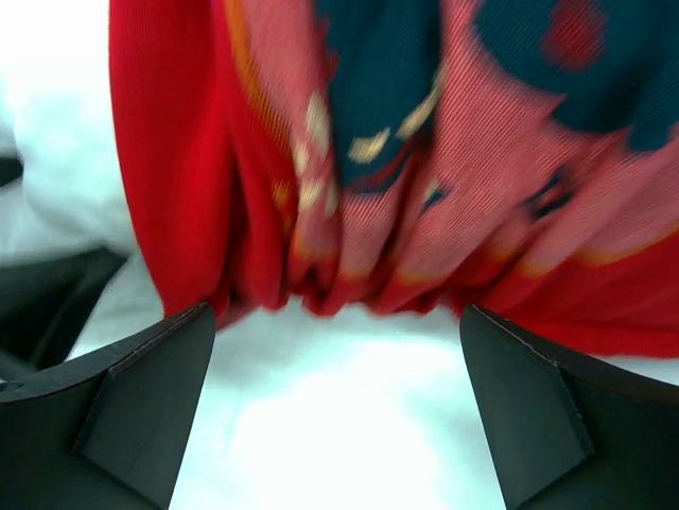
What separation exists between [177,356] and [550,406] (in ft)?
0.308

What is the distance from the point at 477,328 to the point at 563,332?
72mm

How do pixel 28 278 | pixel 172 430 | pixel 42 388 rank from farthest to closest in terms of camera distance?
1. pixel 28 278
2. pixel 172 430
3. pixel 42 388

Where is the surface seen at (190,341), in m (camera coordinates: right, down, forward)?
(-0.045, 0.027, 0.127)

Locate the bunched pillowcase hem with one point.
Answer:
(371, 213)

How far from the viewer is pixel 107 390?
0.083 metres

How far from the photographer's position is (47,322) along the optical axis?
0.617ft

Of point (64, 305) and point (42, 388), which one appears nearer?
point (42, 388)

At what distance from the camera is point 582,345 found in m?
0.175

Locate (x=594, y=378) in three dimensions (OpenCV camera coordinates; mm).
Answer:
(48, 23, 77)

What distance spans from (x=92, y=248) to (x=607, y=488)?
21.6 cm

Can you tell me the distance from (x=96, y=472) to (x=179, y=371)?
40mm

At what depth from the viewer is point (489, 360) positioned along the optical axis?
4.59 inches

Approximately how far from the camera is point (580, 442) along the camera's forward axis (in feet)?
0.239

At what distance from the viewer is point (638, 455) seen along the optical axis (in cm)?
5.9

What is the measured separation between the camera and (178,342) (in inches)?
4.63

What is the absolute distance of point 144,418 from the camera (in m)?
0.098
